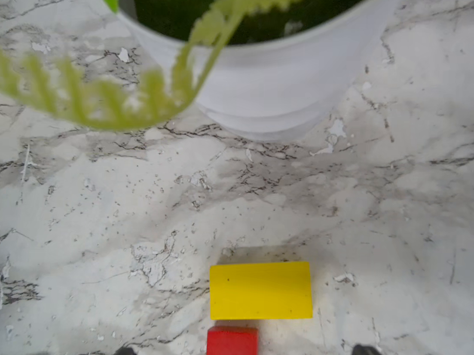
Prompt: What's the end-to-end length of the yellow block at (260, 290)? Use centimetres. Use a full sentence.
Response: The length of the yellow block at (260, 290) is about 5.9 cm.

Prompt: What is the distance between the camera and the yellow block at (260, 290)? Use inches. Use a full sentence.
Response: The z-distance from the camera to the yellow block at (260, 290) is 6.7 in.

